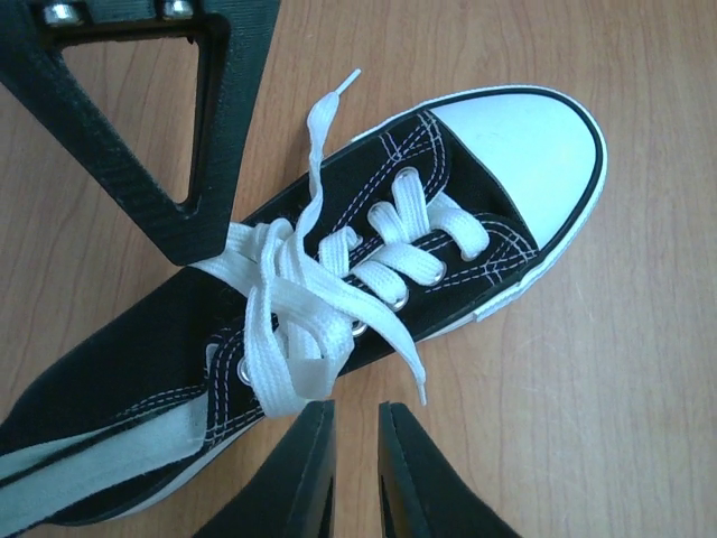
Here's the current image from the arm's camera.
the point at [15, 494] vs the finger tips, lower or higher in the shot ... Lower
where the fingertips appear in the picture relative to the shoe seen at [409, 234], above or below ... Below
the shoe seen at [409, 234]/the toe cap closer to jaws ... The shoe
